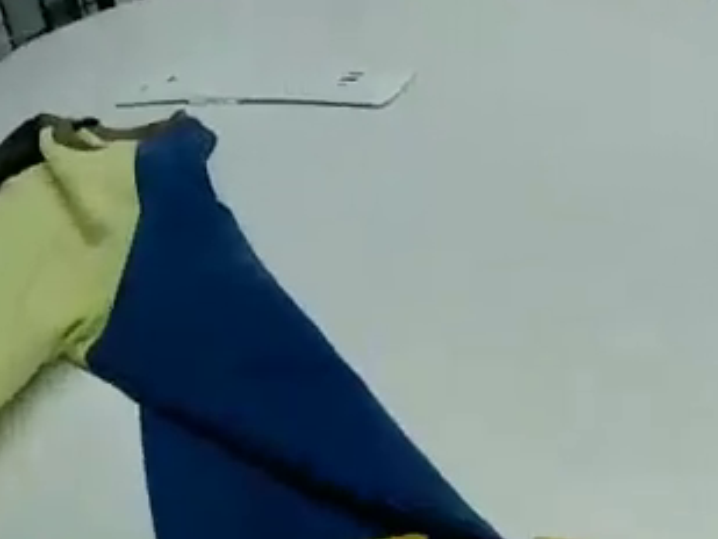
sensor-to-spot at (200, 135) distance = 300 mm
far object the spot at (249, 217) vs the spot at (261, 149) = the spot at (261, 149)
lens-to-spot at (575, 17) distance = 410 mm
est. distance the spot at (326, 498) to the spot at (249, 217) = 145 mm
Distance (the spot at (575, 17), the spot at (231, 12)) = 458 mm
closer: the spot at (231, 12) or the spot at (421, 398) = the spot at (421, 398)
